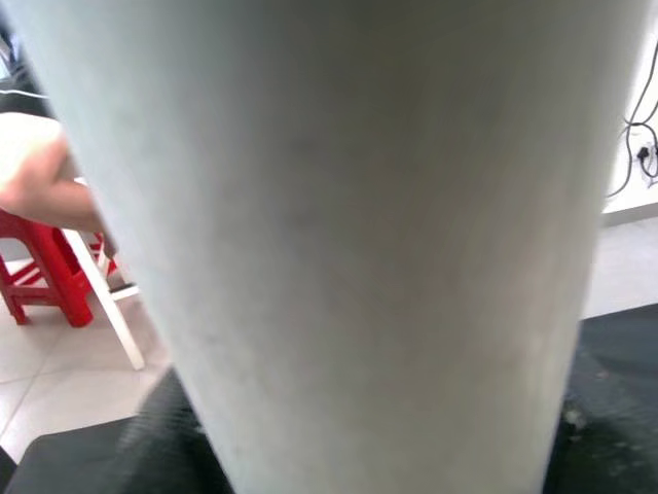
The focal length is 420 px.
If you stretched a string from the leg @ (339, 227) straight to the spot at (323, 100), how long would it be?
0.5 in
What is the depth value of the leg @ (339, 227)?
1.6 in
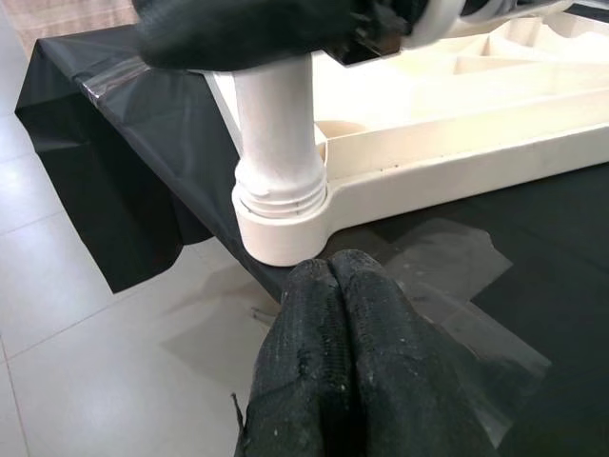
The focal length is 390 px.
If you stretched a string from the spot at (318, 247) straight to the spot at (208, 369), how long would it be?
27.2 in
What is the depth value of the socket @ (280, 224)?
7.7 in
